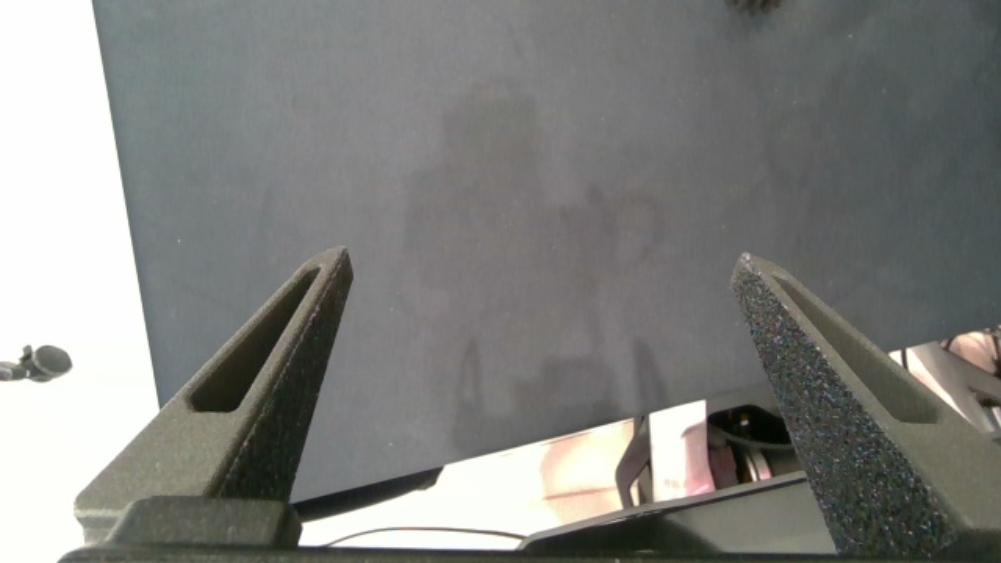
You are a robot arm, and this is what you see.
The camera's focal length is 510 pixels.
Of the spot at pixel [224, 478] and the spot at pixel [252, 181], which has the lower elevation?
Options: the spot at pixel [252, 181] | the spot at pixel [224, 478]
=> the spot at pixel [252, 181]
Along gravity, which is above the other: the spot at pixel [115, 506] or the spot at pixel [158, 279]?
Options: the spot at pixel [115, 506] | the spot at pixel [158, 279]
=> the spot at pixel [115, 506]
